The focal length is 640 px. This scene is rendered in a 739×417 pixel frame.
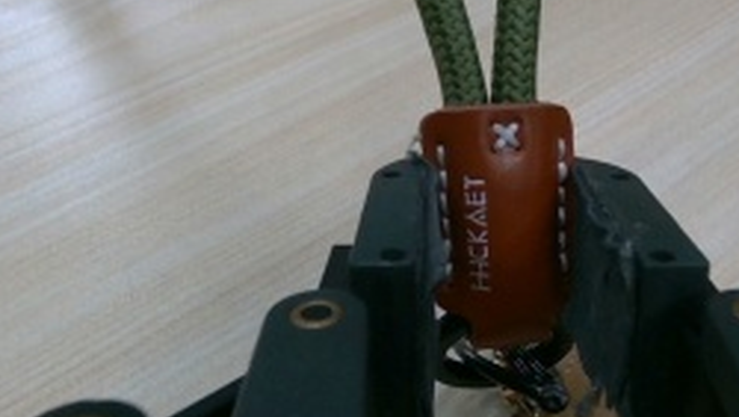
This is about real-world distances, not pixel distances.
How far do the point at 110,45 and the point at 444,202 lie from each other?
0.157 m

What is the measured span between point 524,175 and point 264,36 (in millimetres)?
145

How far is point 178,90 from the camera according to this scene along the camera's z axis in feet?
0.657

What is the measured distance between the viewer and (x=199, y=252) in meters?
0.165

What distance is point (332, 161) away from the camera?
0.596ft

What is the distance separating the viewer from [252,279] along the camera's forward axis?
0.159 metres

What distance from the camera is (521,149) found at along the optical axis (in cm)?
9.2

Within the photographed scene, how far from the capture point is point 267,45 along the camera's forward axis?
0.698ft

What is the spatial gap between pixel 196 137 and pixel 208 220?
0.030m

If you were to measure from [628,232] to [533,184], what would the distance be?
0.019 metres

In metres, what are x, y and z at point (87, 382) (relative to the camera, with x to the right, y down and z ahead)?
(-0.058, 0.036, 0.146)

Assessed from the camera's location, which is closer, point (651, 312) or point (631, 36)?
point (651, 312)

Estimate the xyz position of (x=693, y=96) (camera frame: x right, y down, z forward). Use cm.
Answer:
(10.3, -3.6, 19.2)

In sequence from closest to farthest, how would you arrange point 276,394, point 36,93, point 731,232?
point 276,394 → point 731,232 → point 36,93

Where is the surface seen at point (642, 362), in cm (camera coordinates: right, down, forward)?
(3.3, 1.8, 7.5)

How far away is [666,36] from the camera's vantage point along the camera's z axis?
208 millimetres

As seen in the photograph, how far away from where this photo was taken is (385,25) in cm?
21.8

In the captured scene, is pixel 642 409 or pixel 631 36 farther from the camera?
pixel 631 36

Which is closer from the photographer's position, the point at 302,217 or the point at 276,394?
the point at 276,394

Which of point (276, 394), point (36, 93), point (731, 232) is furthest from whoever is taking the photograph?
point (36, 93)

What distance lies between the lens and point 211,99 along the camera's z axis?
0.198 meters

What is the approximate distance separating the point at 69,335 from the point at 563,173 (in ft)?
0.380

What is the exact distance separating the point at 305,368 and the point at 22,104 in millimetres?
170
